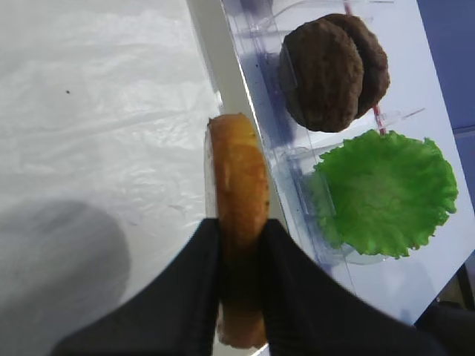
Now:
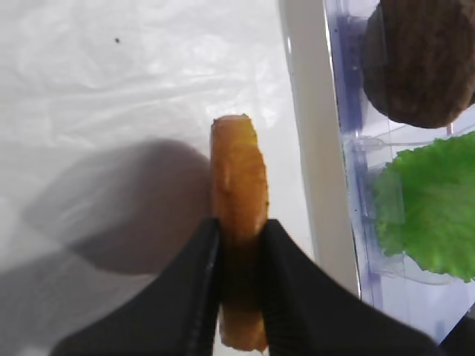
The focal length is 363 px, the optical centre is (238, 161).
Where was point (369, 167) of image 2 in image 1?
[303, 171]
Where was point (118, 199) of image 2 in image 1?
[78, 210]
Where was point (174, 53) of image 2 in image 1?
[115, 96]
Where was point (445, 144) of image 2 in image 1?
[352, 143]
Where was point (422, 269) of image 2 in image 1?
[360, 253]
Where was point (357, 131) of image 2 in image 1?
[288, 144]
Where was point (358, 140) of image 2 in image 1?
[291, 151]
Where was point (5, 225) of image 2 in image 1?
out of view
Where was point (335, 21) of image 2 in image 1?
[255, 58]
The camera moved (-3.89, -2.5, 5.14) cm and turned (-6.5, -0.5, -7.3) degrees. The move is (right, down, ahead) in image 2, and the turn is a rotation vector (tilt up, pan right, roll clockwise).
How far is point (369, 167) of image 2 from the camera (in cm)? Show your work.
Same point in image 1: (303, 171)
Lens distortion: small
Corrected for the turn = (303, 171) rotated by (6.5, 0.5, 7.3) degrees = (307, 138)
Shift in x = 307 − 369 = -62 px
Pixels from centre = 307 − 238 = 69 px
Depth = (focal length × move right − pixels from centre × move ahead) ÷ shift = (363 × (-3.89) − 69 × 5.14) ÷ (-62) = (-1412.07 − 354.66) ÷ (-62) = -1766.73 ÷ (-62) = 28.5 cm
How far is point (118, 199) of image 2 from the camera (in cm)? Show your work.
Same point in image 1: (78, 210)
Lens distortion: small
Corrected for the turn = (78, 210) rotated by (6.5, 0.5, 7.3) degrees = (80, 148)
Shift in y = 148 − 199 = -51 px
Pixels from centre = 148 − 161 = -13 px
Depth = (focal length × move down − pixels from centre × move ahead) ÷ shift = (363 × (-2.5) − (-13) × 5.14) ÷ (-51) = (-907.5 − (-66.82)) ÷ (-51) = -840.68 ÷ (-51) = 16.5 cm
